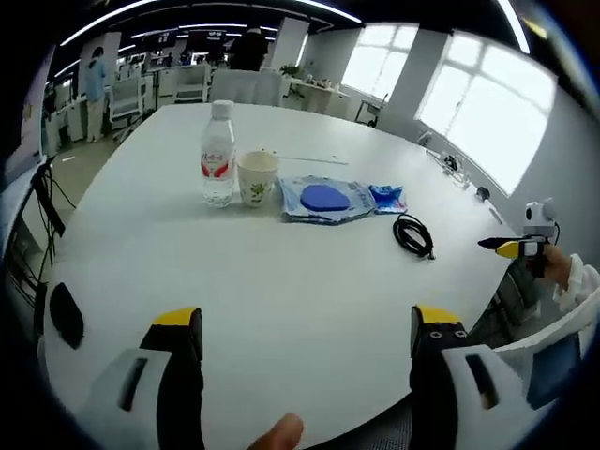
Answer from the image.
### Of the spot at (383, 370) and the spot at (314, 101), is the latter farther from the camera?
Yes.

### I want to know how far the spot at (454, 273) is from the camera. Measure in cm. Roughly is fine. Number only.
37

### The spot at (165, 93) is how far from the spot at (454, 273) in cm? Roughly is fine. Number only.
460

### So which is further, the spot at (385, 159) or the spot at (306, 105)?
spot at (306, 105)

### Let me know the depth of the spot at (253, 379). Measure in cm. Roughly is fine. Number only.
16

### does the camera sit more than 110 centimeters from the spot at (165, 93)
Yes.

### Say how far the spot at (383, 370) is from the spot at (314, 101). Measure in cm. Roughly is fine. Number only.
409

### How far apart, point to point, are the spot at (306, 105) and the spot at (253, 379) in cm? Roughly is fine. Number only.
444

